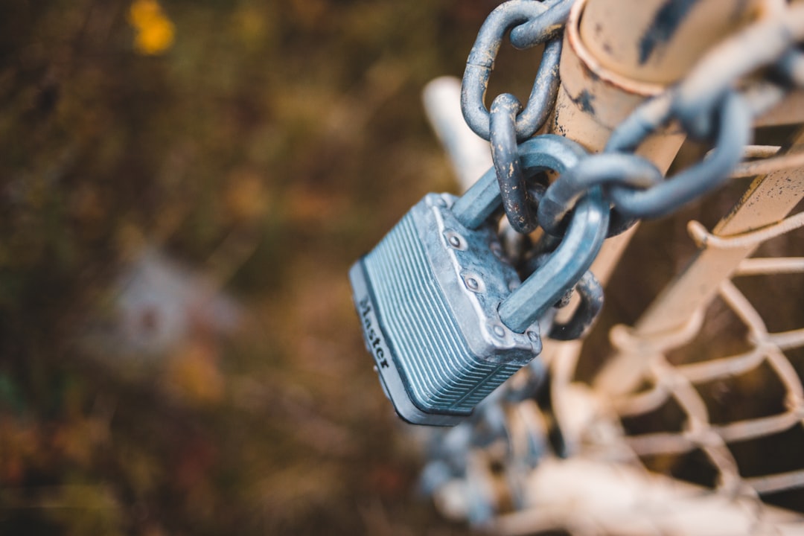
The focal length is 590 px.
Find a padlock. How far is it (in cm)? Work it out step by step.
Pixel: (464, 294)
Opposite edges: (385, 391), (581, 147)
Apparent size = √((581 − 385)² + (391 − 147)²) = 313 px
Actual size ≈ 8.6 cm
Distance from the camera = focal length × actual size / apparent size = 590 × 8.6 / 313 = 16.2 cm
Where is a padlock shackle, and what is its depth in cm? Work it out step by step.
Pixel: (560, 263)
Opposite edges: (511, 327), (607, 202)
Apparent size = √((607 − 511)² + (327 − 202)²) = 158 px
Actual size ≈ 3.7 cm
Distance from the camera = focal length × actual size / apparent size = 590 × 3.7 / 158 = 13.8 cm
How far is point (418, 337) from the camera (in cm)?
16.4
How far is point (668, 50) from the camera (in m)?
0.116
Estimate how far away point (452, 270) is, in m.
0.156
